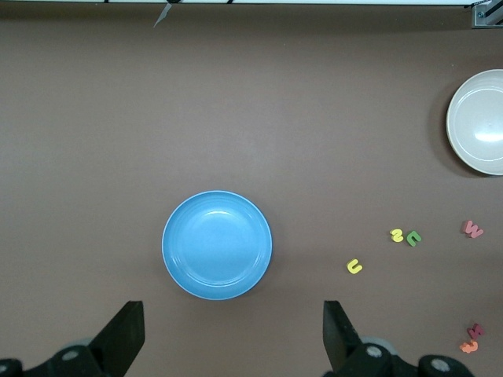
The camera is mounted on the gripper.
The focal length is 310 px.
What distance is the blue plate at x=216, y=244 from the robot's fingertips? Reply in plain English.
Around 40.5 cm to the blue plate at x=216, y=244.
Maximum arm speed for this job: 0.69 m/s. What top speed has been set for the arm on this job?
The arm's maximum speed is set to 0.69 m/s.
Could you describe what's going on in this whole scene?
Two round dishes, one blue and one white, rest on a plain brownish-grey surface, with several small colourful letter-like pieces scattered on the right side. Two black robot parts reach in from the bottom edge, and nothing is being held.
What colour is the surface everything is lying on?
The surface is a brownish grey.
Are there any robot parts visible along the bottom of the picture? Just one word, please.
Yes
